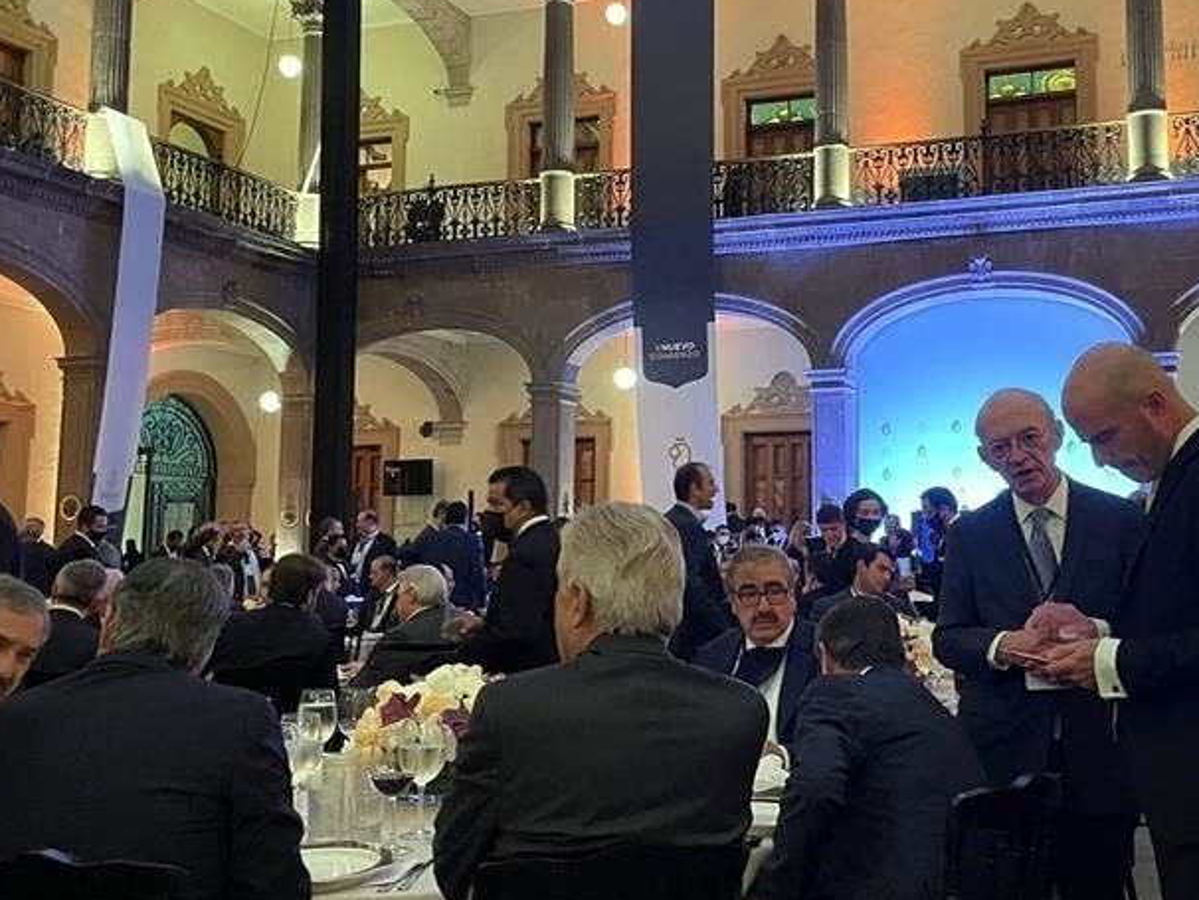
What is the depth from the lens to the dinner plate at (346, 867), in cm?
270.5
